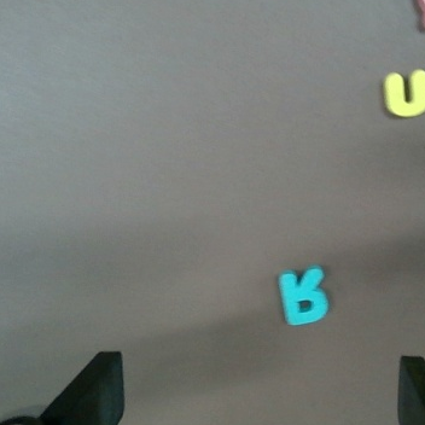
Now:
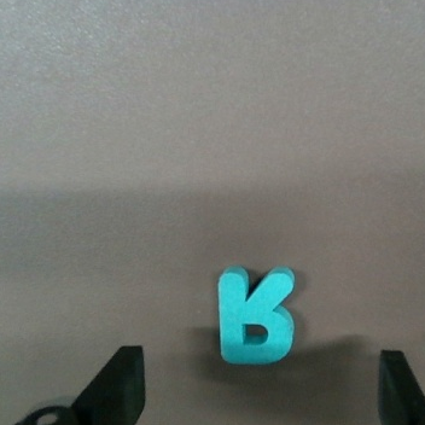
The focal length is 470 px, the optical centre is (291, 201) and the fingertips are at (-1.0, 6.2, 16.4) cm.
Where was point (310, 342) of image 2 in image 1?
[337, 304]
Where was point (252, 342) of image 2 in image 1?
[304, 310]
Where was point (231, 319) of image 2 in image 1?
[289, 300]
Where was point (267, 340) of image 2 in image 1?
[312, 308]
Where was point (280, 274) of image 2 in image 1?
[314, 269]
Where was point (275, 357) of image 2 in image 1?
[319, 317]
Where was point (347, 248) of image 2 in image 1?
[348, 247]
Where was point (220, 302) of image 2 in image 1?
[281, 291]
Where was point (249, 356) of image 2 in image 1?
[302, 319]
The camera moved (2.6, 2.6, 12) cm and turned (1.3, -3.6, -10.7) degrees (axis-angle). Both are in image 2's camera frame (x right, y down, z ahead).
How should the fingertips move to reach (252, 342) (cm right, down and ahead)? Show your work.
Same point in image 1: (304, 310)
Lens distortion: small
Corrected for the turn = (304, 310) rotated by (-1.3, 3.6, 10.7) degrees = (312, 325)
Disparity in x = 312 - 252 = 60 px
Pixels from centre = 312 - 291 = 21 px
Depth = (focal length · move right - pixels from centre · move ahead) / disparity = (470 · 2.6 - 21 · 12) / 60 = (1222 - 252) / 60 = 970 / 60 = 16.2 cm
Right of the camera = (x - centre x) · depth / focal length = (252 - 291) · 16.2 / 470 = -1.3 cm
Down from the camera = (y - centre y) · depth / focal length = (342 - 201) · 16.2 / 470 = 4.9 cm
Offset = (right, down, depth) - fingertips = (-1.3, 4.9, 16.2) - (-1.0, 6.2, 16.4) = (-0.3, -1.3, -0.2) cm
Would the fingertips close on that exact spot? maybe
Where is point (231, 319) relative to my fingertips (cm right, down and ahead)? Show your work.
Same point in image 1: (289, 300)
Lens distortion: small
Corrected for the turn = (289, 300) rotated by (-1.3, 3.6, 10.7) degrees = (299, 312)
Disparity in x = 299 - 231 = 68 px
Pixels from centre = 299 - 291 = 8 px
Depth = (focal length · move right - pixels from centre · move ahead) / disparity = (470 · 2.6 - 8 · 12) / 68 = (1222 - 96) / 68 = 1126 / 68 = 16.6 cm
Right of the camera = (x - centre x) · depth / focal length = (231 - 291) · 16.6 / 470 = -2.1 cm
Down from the camera = (y - centre y) · depth / focal length = (319 - 201) · 16.6 / 470 = 4.2 cm
Offset = (right, down, depth) - fingertips = (-2.1, 4.2, 16.6) - (-1.0, 6.2, 16.4) = (-1.1, -2.0, 0.2) cm
Would the fingertips close on that exact spot? no
